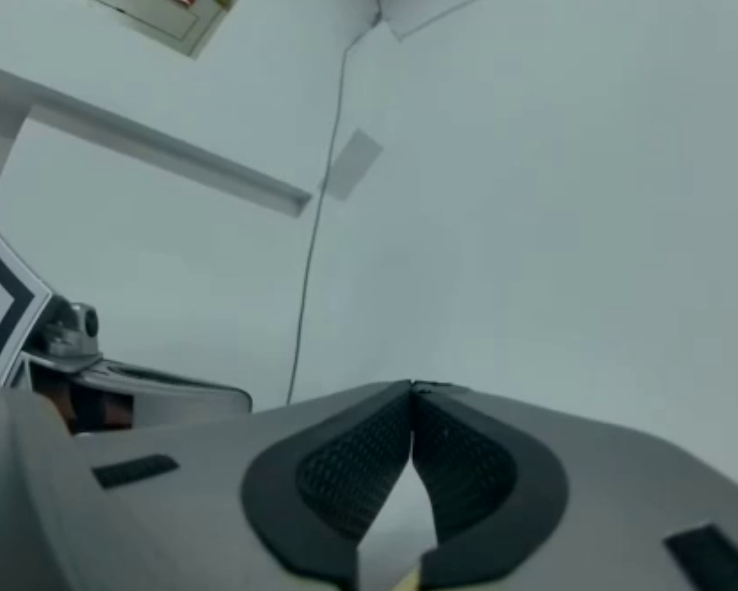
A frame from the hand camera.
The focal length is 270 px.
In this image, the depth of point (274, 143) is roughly 54.3 centimetres.
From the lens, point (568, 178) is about 33.4 centimetres away.
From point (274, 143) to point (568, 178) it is 60.6 centimetres.
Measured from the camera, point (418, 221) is 54.2 centimetres away.
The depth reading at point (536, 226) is 37.4 centimetres.
